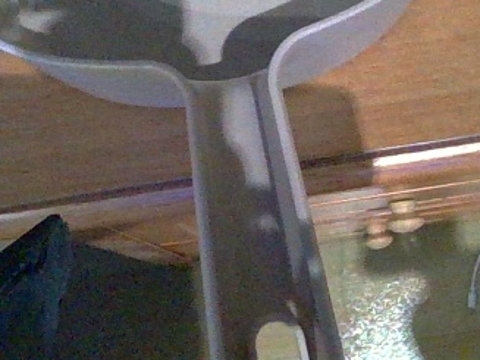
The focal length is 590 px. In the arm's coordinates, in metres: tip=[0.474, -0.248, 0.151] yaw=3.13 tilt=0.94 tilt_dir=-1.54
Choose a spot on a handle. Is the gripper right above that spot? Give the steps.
Handle: at (251, 241)
Where the gripper would land: (291, 287)
Error right in the picture ≈ -0.011 m
Error up in the picture ≈ 0.013 m
Picture right, in the arm's axes = (cos(yaw), sin(yaw)) = (cos(3.13), sin(3.13)) = (-1.000, 0.012)
Picture up, in the arm's axes = (-sin(yaw), cos(yaw)) = (-0.012, -1.000)
Move = error right · picture right + error up · picture up = -0.011 · (-1.000, 0.012) + 0.013 · (-0.012, -1.000) = (0.011, -0.013) m
Goal = tip + move = (0.474, -0.248) + (0.011, -0.013) = (0.485, -0.261) m
Distance to move = √(0.011² + (-0.013)²) = 0.017 m
Lined up (within 0.02 m)? 0.017 < 0.02, so yes
